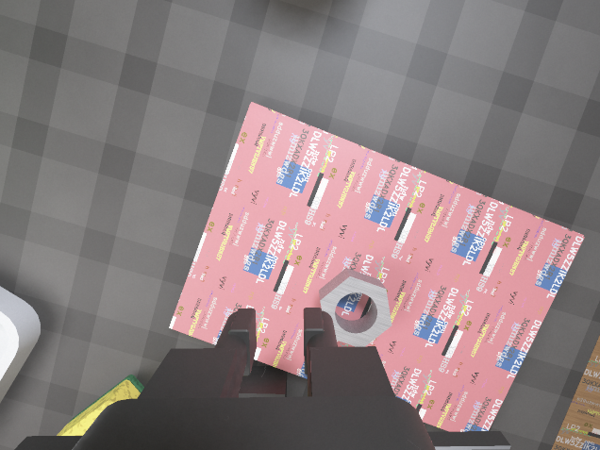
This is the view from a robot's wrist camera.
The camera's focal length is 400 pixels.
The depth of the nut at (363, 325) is 24.1 cm.
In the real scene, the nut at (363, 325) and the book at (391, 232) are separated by 5.9 cm, point to point.
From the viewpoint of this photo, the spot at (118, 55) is 24.3 cm away.
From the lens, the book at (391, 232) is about 24.5 cm away.
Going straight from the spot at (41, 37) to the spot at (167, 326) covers 19.5 cm.
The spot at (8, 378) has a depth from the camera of 26.2 cm.
